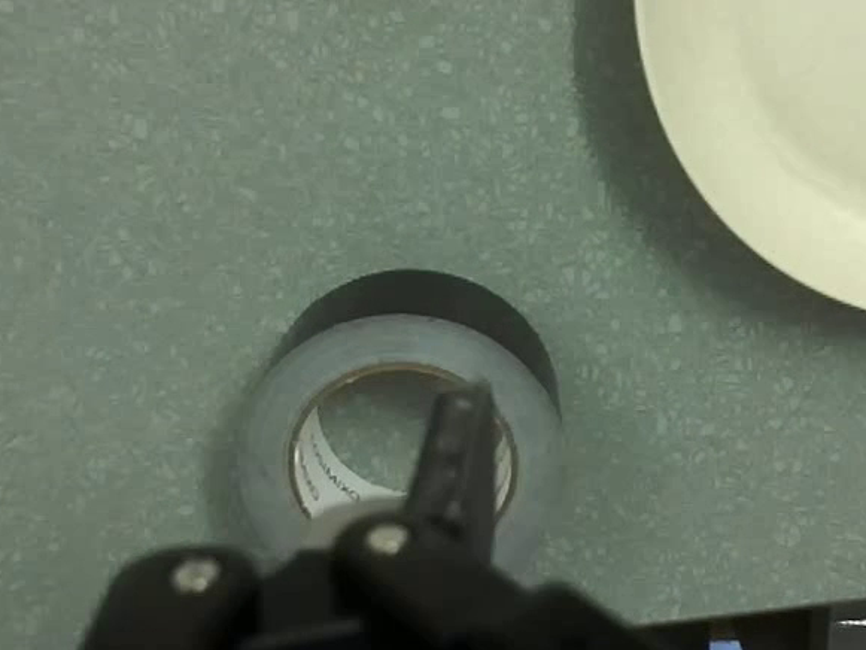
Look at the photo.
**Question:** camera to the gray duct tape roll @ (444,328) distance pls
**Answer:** 36.7 cm

